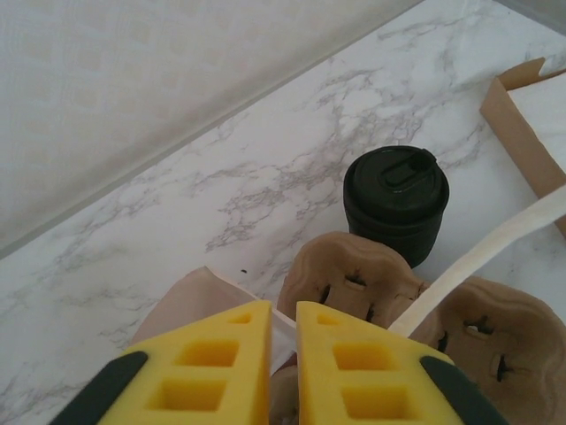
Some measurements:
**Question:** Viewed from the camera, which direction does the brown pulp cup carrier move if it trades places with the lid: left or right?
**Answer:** left

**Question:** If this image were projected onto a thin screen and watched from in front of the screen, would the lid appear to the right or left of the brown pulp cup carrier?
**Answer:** left

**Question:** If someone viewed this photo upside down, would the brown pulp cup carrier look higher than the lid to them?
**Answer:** yes

